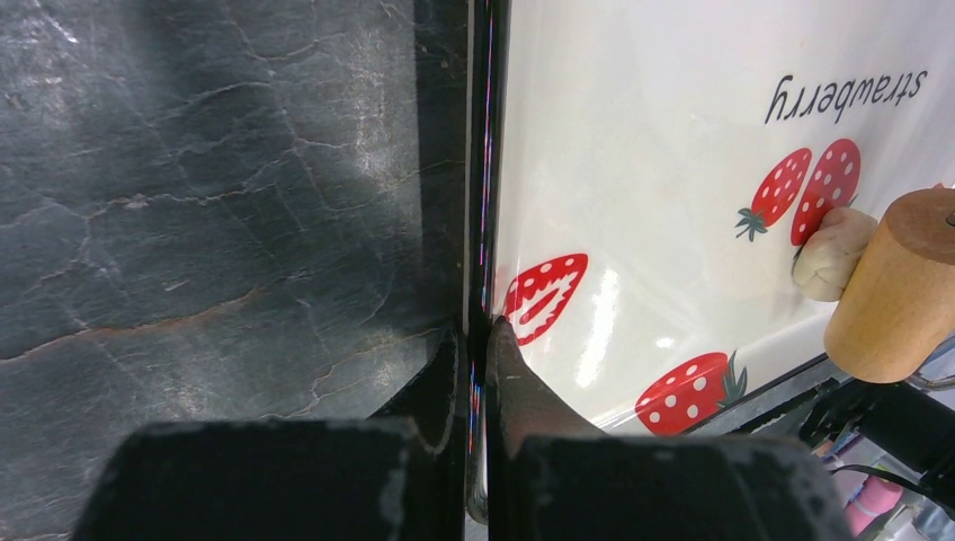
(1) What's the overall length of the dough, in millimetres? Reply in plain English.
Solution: Maybe 47 mm.
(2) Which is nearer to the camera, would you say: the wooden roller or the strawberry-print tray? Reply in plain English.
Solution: Should be the strawberry-print tray.
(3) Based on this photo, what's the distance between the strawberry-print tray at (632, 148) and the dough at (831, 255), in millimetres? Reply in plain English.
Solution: About 144 mm, straight-line.
